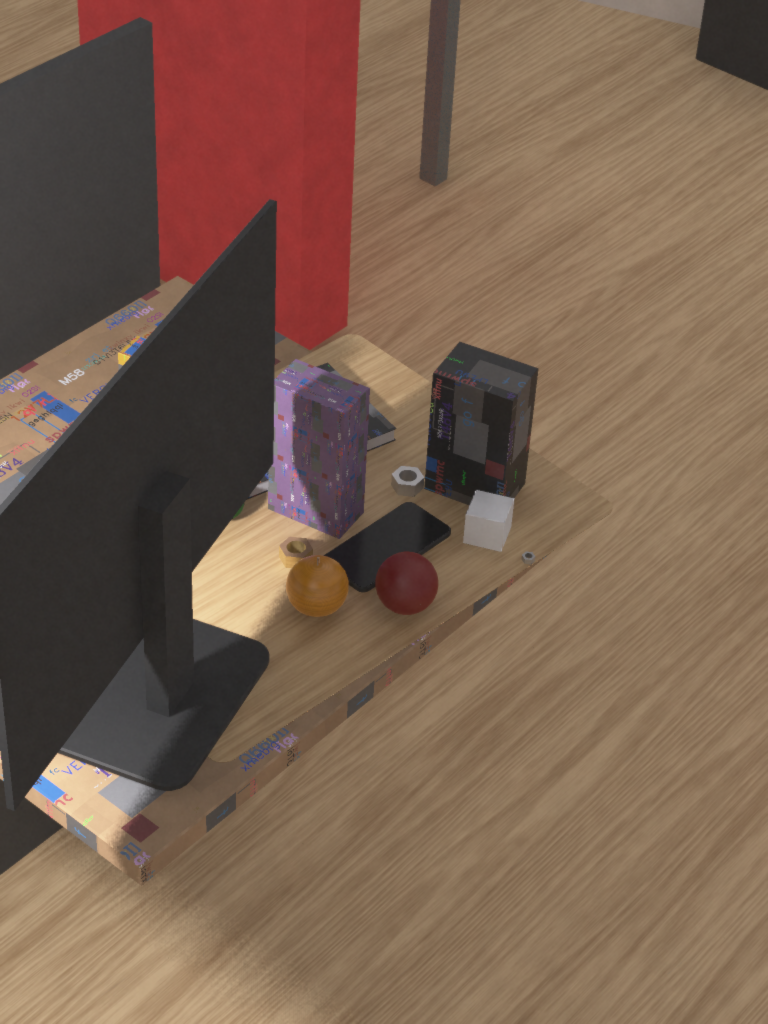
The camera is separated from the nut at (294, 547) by 2.31 meters.
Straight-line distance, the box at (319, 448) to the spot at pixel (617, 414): 1.81 meters.
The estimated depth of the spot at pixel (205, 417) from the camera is 2.03 meters.
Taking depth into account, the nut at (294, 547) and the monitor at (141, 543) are 0.37 meters apart.
